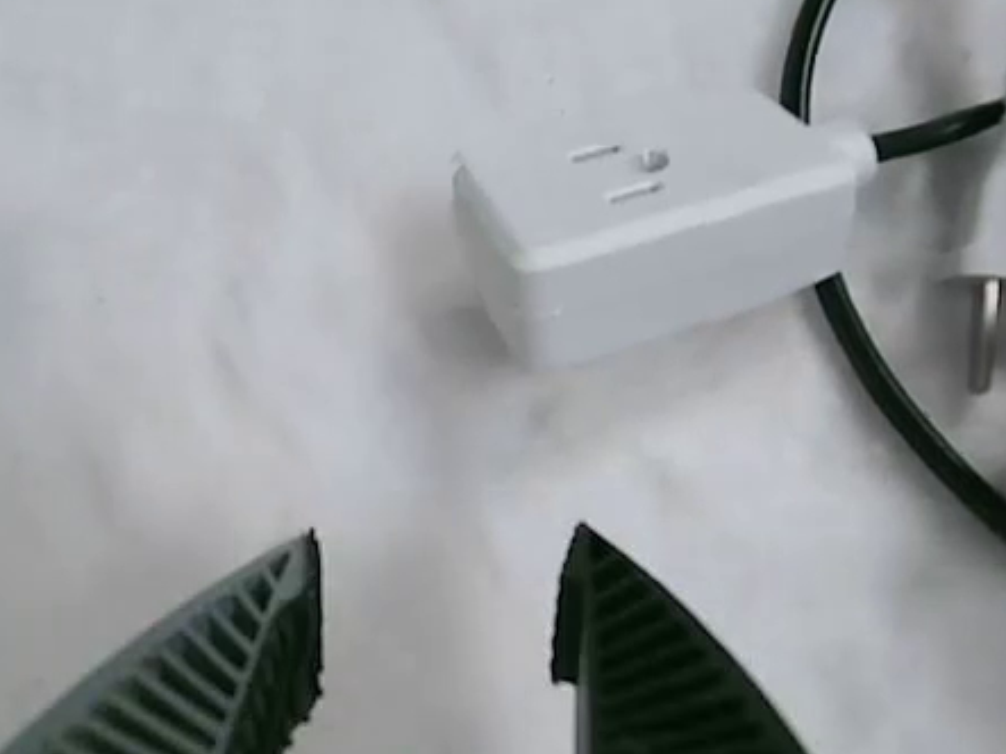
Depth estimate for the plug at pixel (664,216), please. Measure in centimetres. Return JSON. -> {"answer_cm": 11.9}
